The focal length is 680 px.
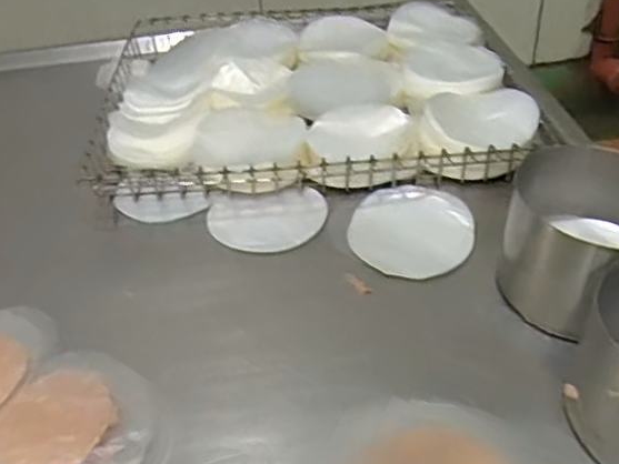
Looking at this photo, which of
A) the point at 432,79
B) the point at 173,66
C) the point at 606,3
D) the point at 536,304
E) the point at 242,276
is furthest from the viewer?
the point at 606,3

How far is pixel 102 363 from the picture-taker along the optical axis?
1.824ft

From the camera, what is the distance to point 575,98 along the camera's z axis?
2.320 metres

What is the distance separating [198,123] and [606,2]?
5.998 ft

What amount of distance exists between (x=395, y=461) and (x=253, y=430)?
154 mm

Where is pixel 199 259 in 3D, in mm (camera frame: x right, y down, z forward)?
(-108, 27, 676)

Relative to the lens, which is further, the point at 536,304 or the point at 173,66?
the point at 173,66

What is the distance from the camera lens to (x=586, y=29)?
2172 mm

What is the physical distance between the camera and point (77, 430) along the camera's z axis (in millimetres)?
506

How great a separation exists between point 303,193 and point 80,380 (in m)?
0.311

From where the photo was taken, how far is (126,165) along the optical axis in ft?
2.581

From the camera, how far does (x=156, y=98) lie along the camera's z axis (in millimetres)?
913

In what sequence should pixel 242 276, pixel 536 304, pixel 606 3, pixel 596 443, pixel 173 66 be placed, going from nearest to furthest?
1. pixel 596 443
2. pixel 536 304
3. pixel 242 276
4. pixel 173 66
5. pixel 606 3

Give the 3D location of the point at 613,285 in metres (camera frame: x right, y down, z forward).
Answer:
(0.236, 0.042, 0.521)

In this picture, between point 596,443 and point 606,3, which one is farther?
point 606,3

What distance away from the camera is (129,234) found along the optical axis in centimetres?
73.8

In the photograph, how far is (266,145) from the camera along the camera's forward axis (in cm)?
75.0

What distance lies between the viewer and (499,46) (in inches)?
37.75

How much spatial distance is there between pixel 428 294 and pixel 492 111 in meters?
0.268

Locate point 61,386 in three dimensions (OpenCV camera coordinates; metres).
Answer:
(-0.192, 0.120, 0.537)

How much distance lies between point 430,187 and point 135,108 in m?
0.401

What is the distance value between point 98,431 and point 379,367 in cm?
22.4

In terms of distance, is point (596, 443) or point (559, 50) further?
point (559, 50)
